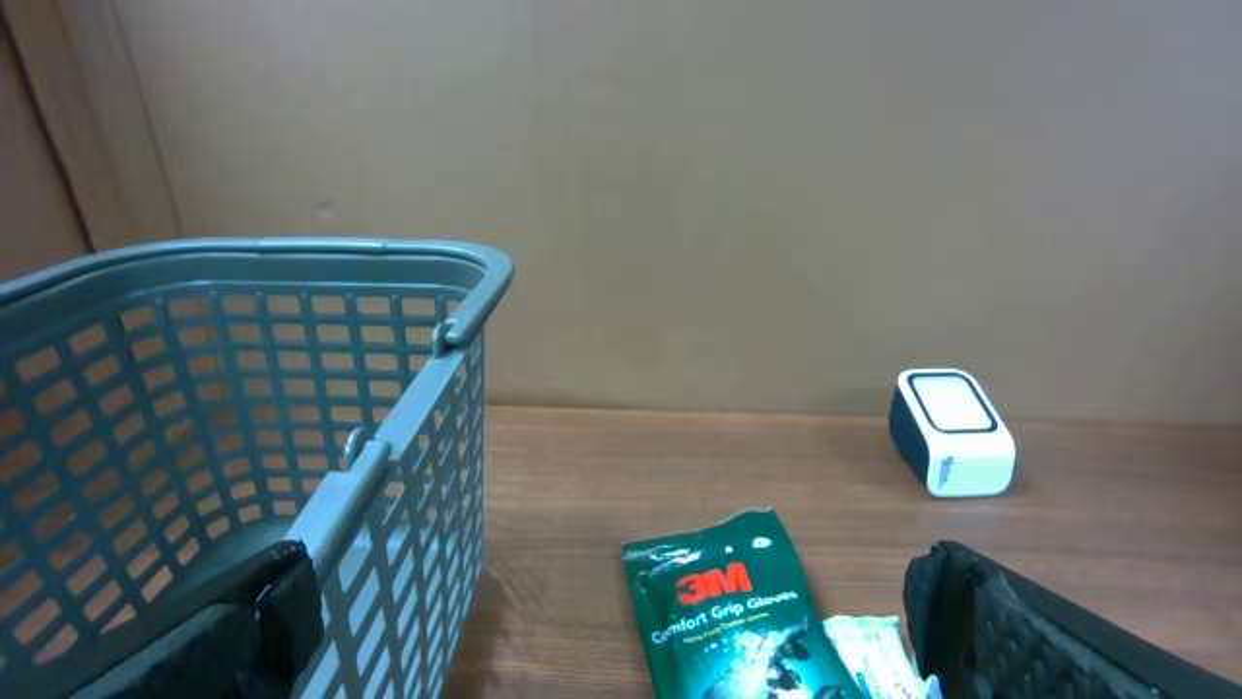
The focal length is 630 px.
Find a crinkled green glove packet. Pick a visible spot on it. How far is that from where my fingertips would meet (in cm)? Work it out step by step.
Where the fingertips would meet: pixel (616, 573), depth ≈ 9.5 cm
Crinkled green glove packet: pixel (730, 630), depth ≈ 44.6 cm
Forward = object depth - fingertip depth = 44.6 - 9.5 = 35.1 cm
Right of the fingertips ≈ 7.7 cm
Down from the fingertips ≈ 16.5 cm
Distance = √(forward² + right² + down²) = √(35.1² + 7.7² + 16.5²) = 39.5 cm
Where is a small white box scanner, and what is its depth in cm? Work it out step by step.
Location: (946, 428)
Opposite edges: (909, 370), (987, 494)
Size in pixels = √((987 - 909)² + (494 - 370)²) = 146 px
Physical size ≈ 14.4 cm
Depth = focal length · physical size / size in pixels = 630 · 14.4 / 146 = 62.1 cm
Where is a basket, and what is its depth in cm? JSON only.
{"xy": [214, 360], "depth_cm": 50.7}
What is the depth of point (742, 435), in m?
0.735
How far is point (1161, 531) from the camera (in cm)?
58.3
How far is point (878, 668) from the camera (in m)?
0.426
